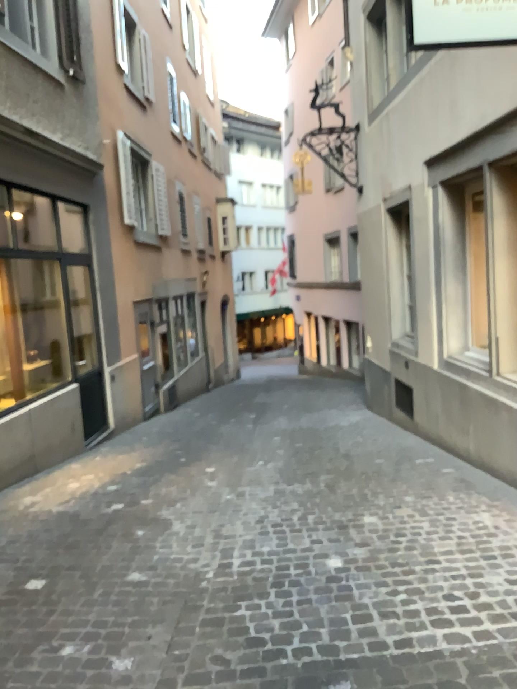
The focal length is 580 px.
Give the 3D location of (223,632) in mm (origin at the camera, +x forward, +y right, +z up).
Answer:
(2529, -148, -1290)

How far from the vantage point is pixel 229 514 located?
164 inches

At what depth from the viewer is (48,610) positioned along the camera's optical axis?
2.83 m

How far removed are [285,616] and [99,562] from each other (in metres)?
1.32

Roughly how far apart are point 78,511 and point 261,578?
199 centimetres

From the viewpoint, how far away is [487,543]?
3238mm

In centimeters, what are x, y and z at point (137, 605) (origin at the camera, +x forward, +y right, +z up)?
(285, -59, -132)

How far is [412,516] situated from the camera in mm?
3748

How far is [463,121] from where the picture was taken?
455 cm

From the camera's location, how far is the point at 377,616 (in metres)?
2.55

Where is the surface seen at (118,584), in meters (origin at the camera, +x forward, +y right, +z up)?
(3.11, -0.74, -1.33)

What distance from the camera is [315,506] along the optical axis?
4.18m

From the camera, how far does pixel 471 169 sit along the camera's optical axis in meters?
4.62

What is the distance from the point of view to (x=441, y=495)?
13.5ft

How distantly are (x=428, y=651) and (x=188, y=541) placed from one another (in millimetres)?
1811
